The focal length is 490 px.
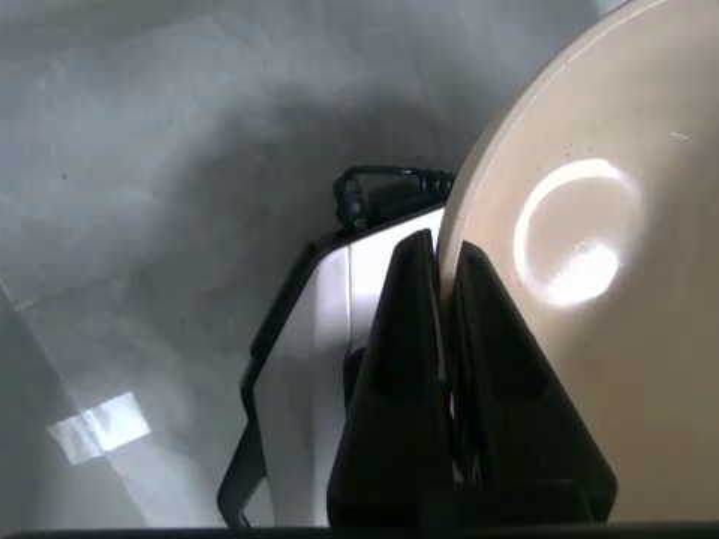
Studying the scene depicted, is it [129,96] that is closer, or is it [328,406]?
[328,406]

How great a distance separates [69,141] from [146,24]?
6.18 inches

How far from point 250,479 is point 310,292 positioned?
22.0cm

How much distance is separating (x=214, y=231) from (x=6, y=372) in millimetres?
271

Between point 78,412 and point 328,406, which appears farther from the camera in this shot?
point 78,412

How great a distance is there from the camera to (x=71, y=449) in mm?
627

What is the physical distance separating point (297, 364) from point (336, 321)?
0.055 meters

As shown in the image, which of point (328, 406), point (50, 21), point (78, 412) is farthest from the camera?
point (78, 412)

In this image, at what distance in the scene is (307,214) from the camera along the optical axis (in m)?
0.652

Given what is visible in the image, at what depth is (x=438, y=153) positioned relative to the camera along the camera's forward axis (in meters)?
0.660

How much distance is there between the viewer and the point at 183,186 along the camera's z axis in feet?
2.025

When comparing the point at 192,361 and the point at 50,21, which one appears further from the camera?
the point at 192,361

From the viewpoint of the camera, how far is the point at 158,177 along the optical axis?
610 mm

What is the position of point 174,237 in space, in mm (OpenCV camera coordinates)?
(-228, -40, 632)

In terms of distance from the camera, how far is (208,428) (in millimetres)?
707

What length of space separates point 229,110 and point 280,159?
8.1cm

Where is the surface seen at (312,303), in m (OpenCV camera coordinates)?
(-0.041, 0.030, 0.435)

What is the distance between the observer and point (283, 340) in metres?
0.448

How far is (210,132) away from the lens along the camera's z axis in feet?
1.988

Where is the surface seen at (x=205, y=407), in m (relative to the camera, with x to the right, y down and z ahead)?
(-0.212, 0.192, 0.698)

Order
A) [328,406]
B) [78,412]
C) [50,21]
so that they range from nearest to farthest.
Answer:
[328,406] → [50,21] → [78,412]

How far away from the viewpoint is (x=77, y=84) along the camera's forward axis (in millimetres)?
570

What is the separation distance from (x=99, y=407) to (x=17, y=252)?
0.722 feet
